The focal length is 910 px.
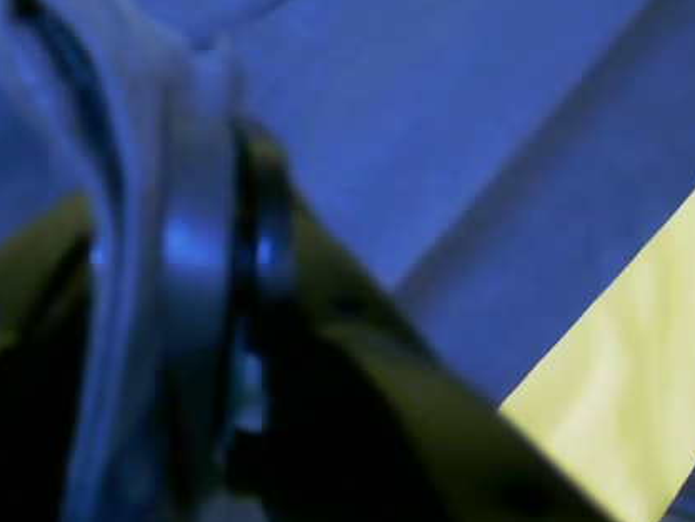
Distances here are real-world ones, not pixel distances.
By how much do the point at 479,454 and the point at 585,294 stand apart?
8.75 inches

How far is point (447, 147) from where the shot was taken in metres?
0.220

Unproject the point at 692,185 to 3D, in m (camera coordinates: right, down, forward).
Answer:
(0.110, -0.025, 0.324)

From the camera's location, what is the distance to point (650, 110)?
306 millimetres

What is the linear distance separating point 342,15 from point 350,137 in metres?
0.026

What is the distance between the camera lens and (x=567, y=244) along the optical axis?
28.1 cm

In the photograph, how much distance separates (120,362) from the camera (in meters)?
0.092

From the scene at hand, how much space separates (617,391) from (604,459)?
0.072 feet

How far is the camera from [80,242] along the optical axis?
0.331 ft

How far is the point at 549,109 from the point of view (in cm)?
24.5

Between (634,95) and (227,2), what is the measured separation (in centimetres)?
16.2

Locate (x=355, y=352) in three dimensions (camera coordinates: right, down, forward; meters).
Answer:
(0.000, 0.008, 0.084)

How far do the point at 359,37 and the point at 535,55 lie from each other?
5.8 cm

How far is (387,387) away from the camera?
0.261 ft

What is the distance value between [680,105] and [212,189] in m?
0.254

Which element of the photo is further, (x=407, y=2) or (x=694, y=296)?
(x=694, y=296)

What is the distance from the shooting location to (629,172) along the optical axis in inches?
11.80

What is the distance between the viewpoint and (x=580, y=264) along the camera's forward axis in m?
0.285

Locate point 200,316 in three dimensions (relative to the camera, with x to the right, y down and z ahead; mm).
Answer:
(-16, 6, 95)
